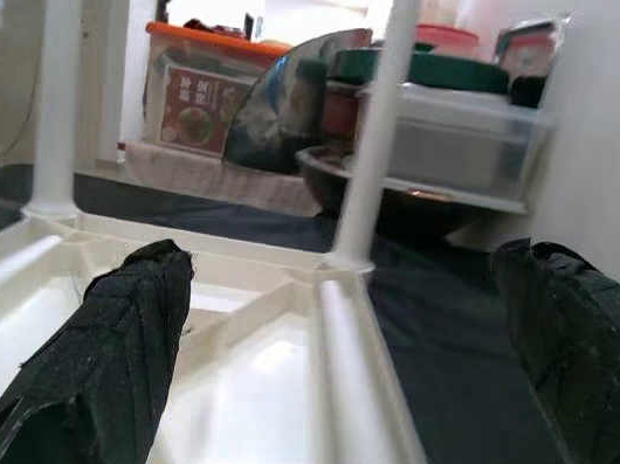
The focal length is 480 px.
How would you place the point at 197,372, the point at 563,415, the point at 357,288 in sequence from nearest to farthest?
the point at 563,415 < the point at 197,372 < the point at 357,288

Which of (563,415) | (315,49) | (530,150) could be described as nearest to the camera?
(563,415)

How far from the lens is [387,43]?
435mm

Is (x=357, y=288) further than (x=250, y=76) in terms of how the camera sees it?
No

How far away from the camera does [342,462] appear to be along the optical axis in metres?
0.252

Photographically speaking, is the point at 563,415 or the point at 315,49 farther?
the point at 315,49

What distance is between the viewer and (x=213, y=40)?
3.450 ft

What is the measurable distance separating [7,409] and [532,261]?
8.7 centimetres

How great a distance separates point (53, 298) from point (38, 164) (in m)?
0.174

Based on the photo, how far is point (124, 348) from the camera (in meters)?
0.071

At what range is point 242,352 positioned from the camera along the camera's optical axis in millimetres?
350

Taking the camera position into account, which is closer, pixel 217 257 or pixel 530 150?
pixel 217 257

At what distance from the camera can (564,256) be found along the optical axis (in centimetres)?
8.9

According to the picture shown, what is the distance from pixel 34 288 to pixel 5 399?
0.367 meters

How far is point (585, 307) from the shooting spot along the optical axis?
0.076 metres

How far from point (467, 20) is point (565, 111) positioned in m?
0.628

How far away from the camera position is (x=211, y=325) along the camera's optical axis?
0.350 meters

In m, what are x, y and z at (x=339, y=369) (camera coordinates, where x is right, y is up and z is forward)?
(0.020, -0.094, 0.330)

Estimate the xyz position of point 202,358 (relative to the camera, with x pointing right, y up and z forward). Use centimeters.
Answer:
(-7.3, -8.6, 32.9)

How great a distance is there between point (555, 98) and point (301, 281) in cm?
49.9

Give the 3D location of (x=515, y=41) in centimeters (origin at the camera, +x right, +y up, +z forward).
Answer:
(36.5, 33.9, 83.8)

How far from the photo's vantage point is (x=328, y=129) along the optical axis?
112.6cm

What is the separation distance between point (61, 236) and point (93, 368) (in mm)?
449
